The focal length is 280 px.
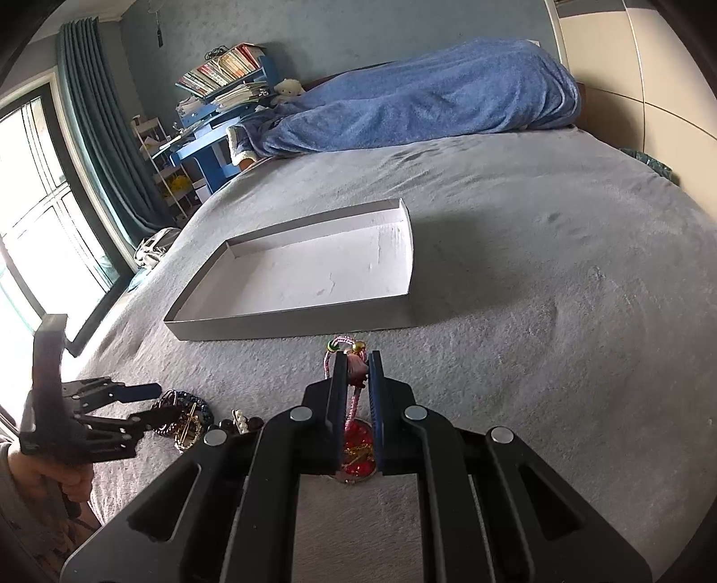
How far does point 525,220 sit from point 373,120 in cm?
75.7

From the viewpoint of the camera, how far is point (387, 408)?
0.270 ft

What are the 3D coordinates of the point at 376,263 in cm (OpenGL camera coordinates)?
(2.4, 3.5, -30.5)

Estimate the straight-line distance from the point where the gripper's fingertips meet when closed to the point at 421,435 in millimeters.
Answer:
63

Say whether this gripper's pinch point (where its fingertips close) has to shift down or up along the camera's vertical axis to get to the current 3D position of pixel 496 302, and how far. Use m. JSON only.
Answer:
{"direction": "up", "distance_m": 0.030}

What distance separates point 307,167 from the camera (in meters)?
0.80

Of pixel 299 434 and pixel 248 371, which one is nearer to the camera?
pixel 299 434

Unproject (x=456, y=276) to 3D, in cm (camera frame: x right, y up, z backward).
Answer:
(10.0, 1.8, -26.0)

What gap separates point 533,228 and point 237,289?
1.289 ft

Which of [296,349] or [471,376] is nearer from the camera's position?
[471,376]

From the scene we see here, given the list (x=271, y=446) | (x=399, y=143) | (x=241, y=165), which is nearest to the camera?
(x=271, y=446)

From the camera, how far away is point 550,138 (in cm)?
56.2

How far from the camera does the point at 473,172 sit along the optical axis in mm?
460

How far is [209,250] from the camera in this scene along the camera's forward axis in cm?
50.2

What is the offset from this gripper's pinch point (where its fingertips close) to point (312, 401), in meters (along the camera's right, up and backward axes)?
(-0.015, 0.001, 0.043)

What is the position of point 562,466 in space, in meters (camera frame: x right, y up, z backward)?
(0.123, -0.102, -0.104)

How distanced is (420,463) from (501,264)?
0.799 ft

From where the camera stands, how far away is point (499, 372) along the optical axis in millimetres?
172

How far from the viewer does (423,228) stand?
0.34m

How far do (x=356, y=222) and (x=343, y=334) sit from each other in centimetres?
18.5

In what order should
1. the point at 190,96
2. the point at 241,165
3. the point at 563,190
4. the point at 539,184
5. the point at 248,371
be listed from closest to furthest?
the point at 248,371 → the point at 563,190 → the point at 539,184 → the point at 241,165 → the point at 190,96

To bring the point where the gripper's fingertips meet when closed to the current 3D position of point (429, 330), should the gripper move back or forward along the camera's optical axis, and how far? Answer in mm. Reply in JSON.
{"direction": "forward", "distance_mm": 91}

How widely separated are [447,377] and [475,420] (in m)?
0.04

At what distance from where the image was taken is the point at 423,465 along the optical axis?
63 mm

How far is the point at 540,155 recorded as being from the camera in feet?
1.54

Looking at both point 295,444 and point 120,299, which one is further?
point 120,299

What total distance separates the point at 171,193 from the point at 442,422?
2.40 m
